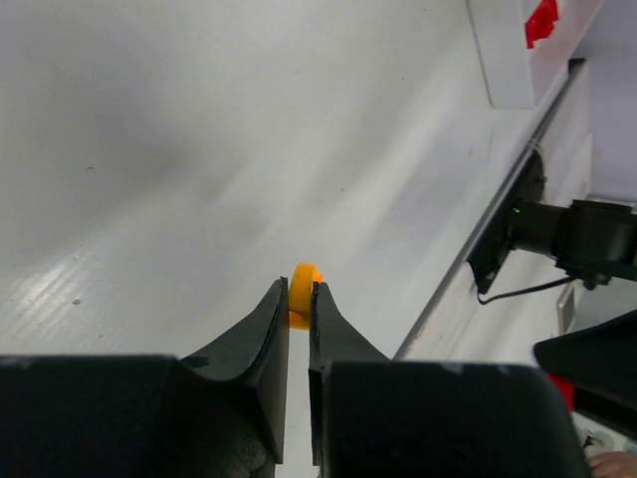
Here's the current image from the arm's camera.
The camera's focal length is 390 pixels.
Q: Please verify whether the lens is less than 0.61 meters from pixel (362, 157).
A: yes
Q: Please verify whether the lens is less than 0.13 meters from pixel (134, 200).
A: no
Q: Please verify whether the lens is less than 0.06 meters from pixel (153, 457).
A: yes
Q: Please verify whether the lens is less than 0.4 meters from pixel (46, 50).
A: yes
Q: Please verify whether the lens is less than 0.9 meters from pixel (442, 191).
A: yes
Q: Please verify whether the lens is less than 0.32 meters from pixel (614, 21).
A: no
